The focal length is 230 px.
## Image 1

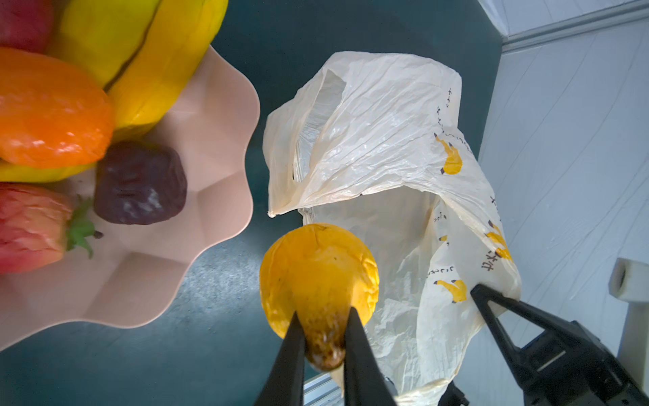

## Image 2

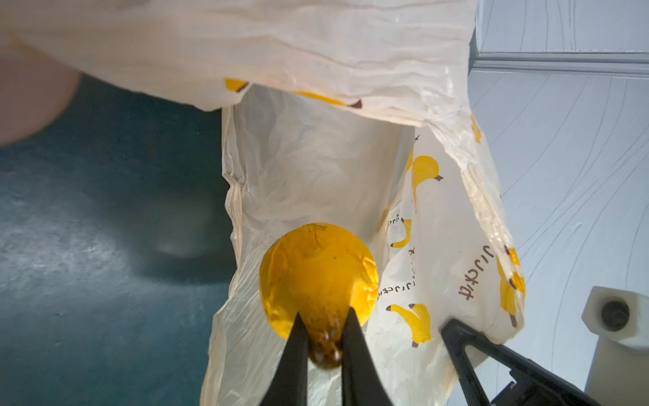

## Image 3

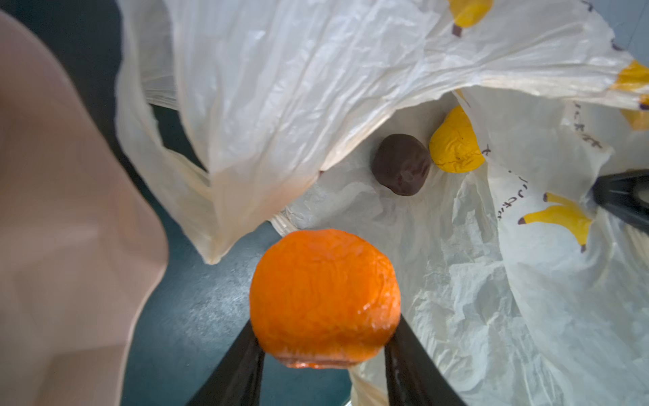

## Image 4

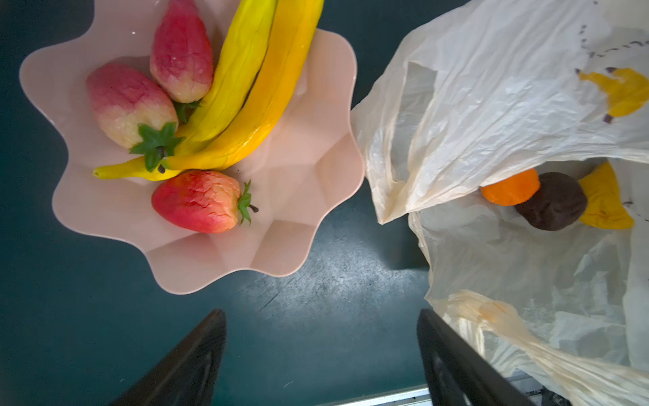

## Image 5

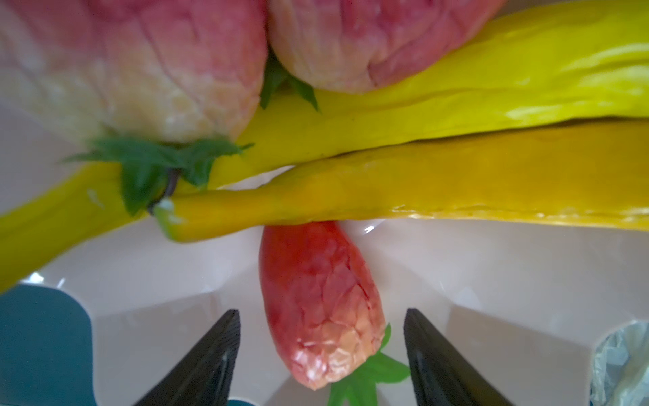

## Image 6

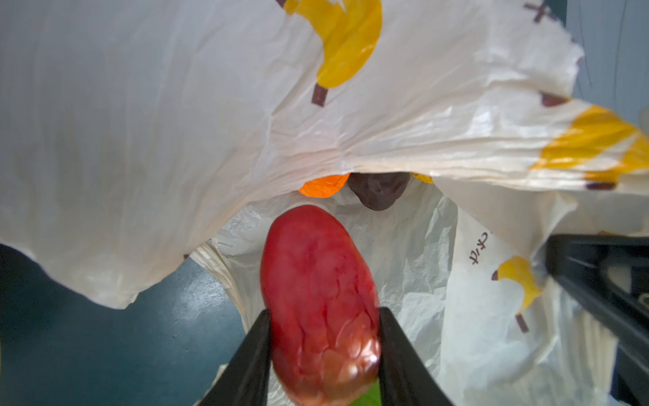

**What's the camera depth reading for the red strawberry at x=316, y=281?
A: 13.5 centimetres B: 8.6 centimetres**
B

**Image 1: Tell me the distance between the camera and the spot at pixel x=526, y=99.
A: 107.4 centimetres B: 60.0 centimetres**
B

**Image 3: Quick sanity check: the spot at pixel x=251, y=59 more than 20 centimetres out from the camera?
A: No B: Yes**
A

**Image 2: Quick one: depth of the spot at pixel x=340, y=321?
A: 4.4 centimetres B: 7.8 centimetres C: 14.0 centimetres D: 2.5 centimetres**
B

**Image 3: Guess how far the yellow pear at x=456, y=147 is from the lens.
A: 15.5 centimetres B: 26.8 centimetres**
B

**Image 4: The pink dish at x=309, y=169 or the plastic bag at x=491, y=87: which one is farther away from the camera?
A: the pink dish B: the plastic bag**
A

